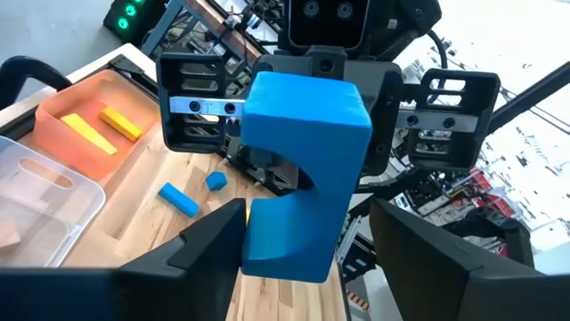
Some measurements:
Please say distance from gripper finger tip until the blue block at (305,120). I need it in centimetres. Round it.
That's about 5 cm.

